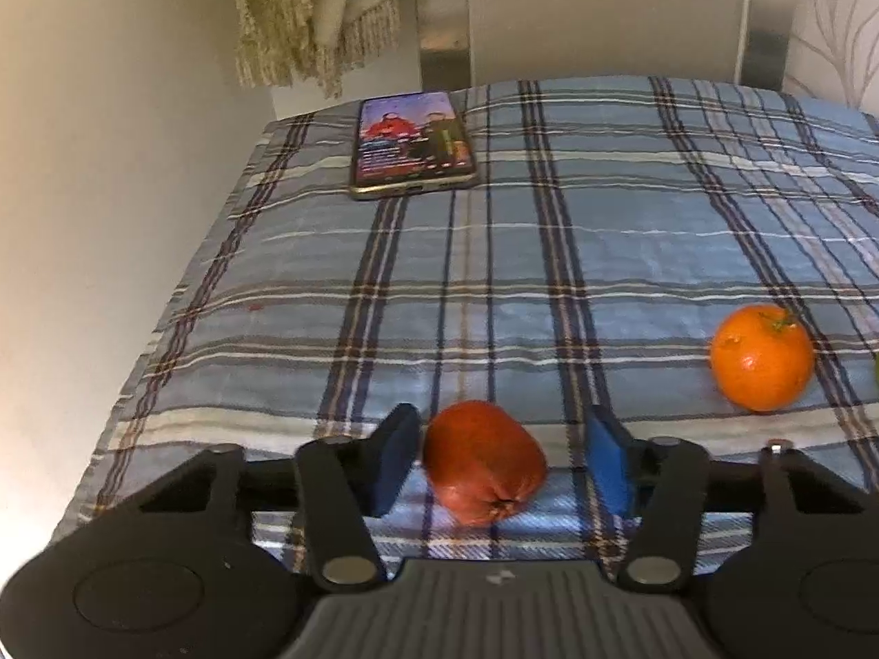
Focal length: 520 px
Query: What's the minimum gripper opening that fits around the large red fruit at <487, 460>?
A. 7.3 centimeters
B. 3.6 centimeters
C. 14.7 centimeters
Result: B
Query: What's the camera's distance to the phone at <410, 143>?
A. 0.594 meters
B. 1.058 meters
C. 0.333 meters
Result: C
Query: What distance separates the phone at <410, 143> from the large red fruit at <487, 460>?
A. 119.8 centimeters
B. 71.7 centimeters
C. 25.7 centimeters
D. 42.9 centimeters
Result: C
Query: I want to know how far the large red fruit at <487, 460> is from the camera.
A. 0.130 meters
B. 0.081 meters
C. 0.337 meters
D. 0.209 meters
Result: A
